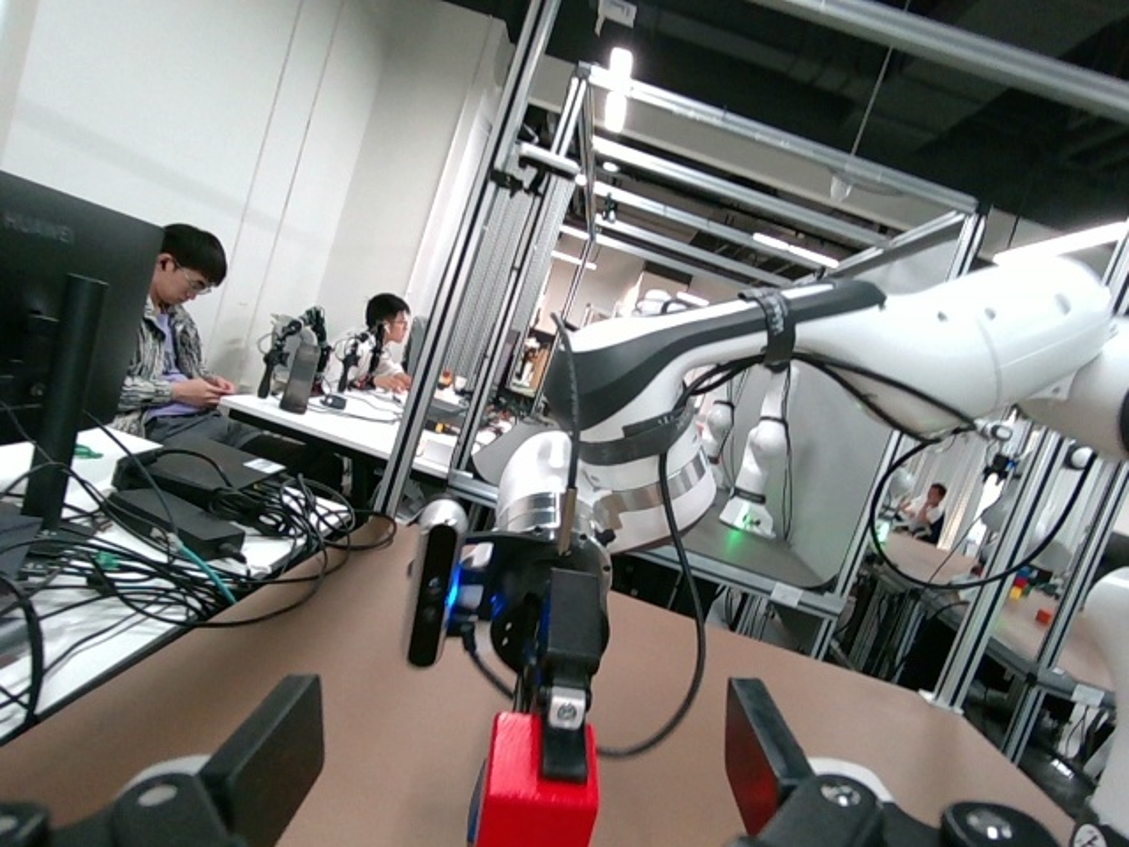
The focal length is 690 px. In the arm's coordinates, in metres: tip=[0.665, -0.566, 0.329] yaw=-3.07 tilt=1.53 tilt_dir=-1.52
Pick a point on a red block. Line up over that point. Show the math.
Red block: at (531, 794)
Going straight down, the gripper lands: below the image
Gap right in the image ≈ 0.032 m
Gap up in the image ≈ 0.149 m
Image right, in the arm's axes = (cos(yaw), sin(yaw)) = (cos(-3.07), sin(-3.07)) = (-0.997, -0.072)
Image up, in the arm's axes = (-sin(yaw), cos(yaw)) = (0.072, -0.997)
Move = gap right × image right + gap up × image up = 0.032 × (-0.997, -0.072) + 0.149 × (0.072, -0.997) = (-0.021, -0.151) m
New position = tip + move = (0.665, -0.566) + (-0.021, -0.151) = (0.644, -0.717) m
Length of the move = √((-0.021)² + (-0.151)²) = 0.152 m
Lined up before moving (within 0.02 m)? 0.152 ≥ 0.02, so no
